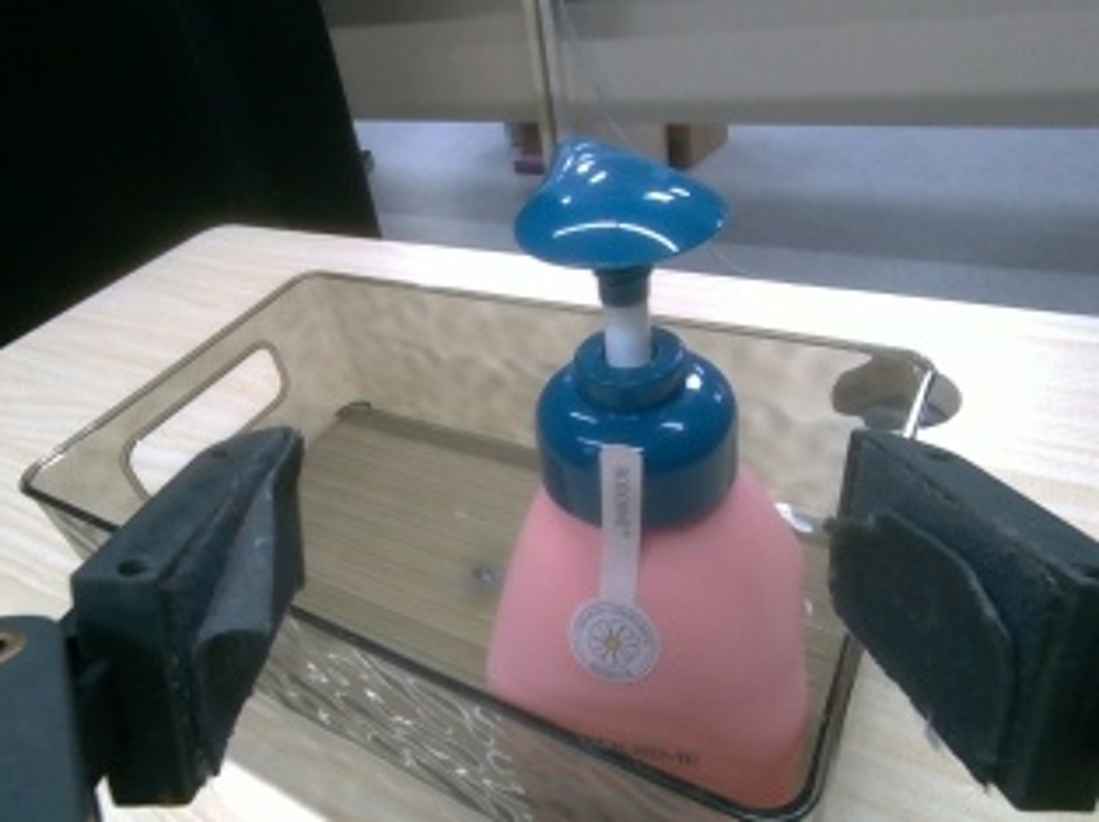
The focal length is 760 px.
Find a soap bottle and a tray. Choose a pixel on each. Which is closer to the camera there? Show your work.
Soap bottle: at (649, 631), depth ≈ 14.2 cm
Tray: at (400, 369), depth ≈ 35.8 cm
Compare the depths: 14.2 < 35.8
Closer to the camera: soap bottle
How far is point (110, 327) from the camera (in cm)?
52.6
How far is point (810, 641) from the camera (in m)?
0.244
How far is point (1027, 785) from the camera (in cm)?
6.8
